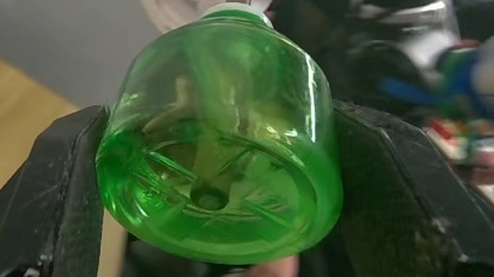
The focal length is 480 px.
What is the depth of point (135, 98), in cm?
8.5
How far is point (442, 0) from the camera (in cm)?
29.7
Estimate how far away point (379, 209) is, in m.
0.071
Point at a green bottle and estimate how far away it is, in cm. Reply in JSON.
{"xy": [218, 156], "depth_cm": 7.7}
